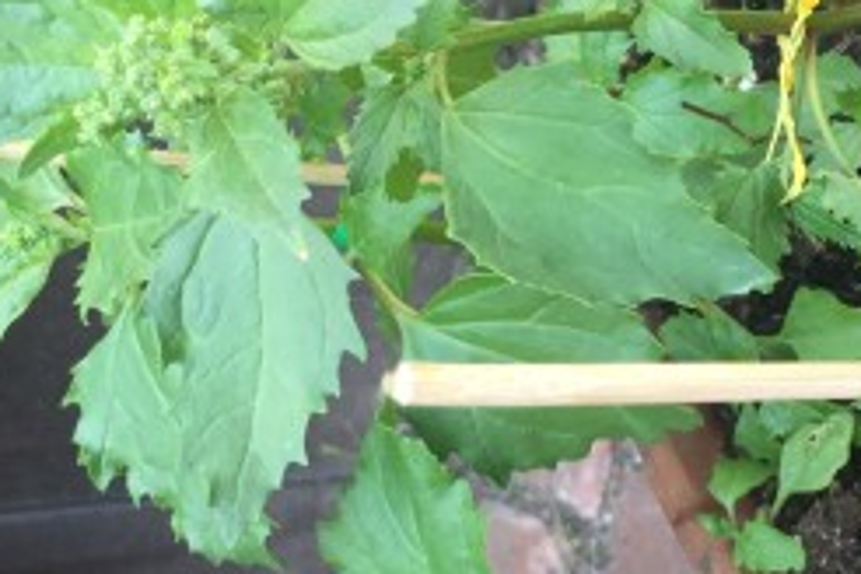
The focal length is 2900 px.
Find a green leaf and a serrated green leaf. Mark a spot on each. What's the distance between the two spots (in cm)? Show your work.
Green leaf: pixel (218, 376), depth ~ 65.2 cm
Serrated green leaf: pixel (579, 197), depth ~ 66.3 cm
Gap in the image plane ~ 9.0 cm
Depth gap = 66.3 - 65.2 = 1.1 cm
Total distance = sqrt(gap in the image plane**2 + depth gap**2) = sqrt(9.0**2 + 1.1**2) = 9.1 cm
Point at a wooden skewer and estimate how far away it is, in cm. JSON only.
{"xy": [803, 383], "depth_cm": 66.2}
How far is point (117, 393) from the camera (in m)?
0.766
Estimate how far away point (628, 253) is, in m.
0.658
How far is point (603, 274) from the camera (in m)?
0.658
